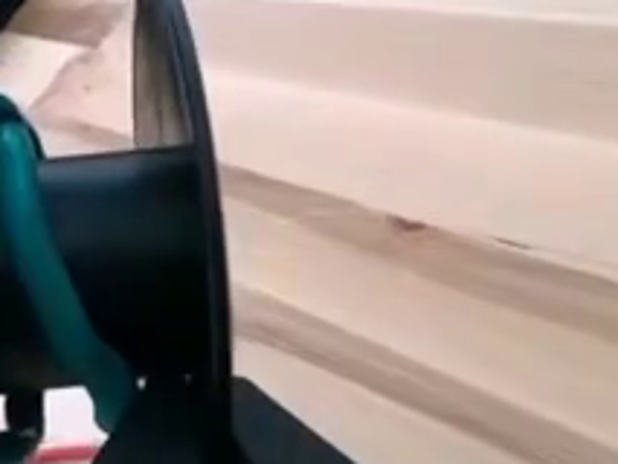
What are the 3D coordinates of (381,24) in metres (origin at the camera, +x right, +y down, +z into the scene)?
(0.027, -0.084, 0.400)

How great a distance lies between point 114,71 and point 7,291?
0.393 metres

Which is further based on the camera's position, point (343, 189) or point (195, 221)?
point (343, 189)

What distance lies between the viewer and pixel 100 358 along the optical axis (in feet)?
0.347

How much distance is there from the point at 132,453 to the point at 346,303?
24.2cm

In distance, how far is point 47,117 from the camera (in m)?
0.492

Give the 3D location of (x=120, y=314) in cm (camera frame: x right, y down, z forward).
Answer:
(-2.2, 1.0, 10.8)

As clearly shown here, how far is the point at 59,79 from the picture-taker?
1.676 ft

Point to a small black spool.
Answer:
[143, 253]

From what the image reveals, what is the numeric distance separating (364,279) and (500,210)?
0.157ft

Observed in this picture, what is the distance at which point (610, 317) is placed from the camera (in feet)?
0.904

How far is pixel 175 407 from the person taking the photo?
0.305 feet

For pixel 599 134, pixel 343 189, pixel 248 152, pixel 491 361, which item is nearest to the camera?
pixel 491 361

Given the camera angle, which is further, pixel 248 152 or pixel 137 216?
pixel 248 152

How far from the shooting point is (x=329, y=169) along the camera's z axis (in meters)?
0.363

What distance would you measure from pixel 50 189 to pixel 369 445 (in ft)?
0.632

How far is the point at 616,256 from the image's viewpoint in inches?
11.26

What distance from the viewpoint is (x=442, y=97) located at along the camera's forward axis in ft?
1.174
